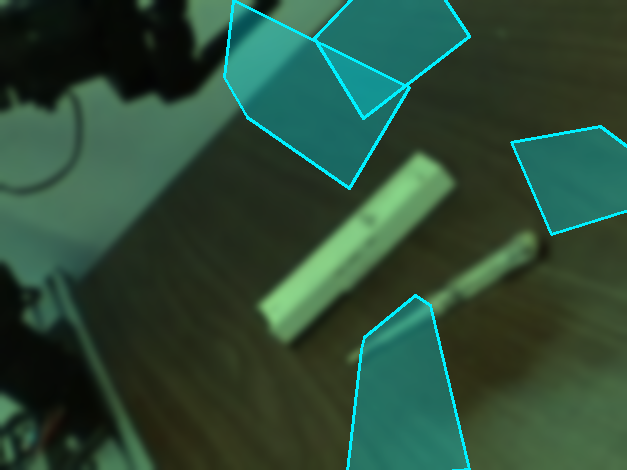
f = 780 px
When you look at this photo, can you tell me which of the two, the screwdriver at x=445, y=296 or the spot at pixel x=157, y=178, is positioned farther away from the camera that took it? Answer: the spot at pixel x=157, y=178
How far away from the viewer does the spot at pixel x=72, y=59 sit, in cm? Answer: 40.1 cm
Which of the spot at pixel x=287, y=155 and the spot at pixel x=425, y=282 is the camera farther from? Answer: the spot at pixel x=287, y=155
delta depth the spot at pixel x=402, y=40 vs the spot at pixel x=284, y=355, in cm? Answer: 17.4 cm
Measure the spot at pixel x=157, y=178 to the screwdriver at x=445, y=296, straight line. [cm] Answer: 47.3 cm
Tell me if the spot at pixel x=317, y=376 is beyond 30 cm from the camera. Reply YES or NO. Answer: YES
